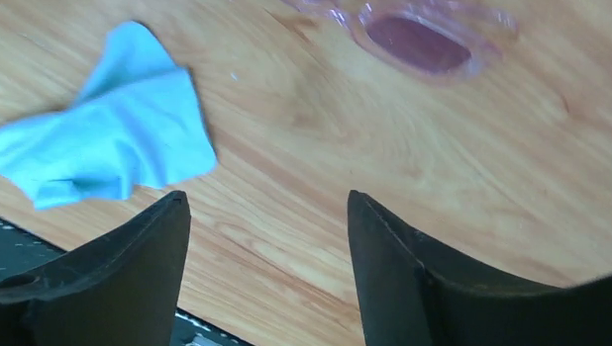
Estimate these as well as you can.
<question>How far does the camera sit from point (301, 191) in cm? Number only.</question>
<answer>26.1</answer>
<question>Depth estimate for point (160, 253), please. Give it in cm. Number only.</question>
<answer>10.9</answer>
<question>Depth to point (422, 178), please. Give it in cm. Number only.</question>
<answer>26.2</answer>
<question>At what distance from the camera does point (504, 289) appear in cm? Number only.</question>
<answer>6.8</answer>
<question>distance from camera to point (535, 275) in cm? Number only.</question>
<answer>29.7</answer>
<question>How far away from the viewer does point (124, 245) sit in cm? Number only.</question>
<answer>9.3</answer>
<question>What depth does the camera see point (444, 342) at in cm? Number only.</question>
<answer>6.9</answer>
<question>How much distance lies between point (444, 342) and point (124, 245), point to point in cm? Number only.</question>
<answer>6.7</answer>
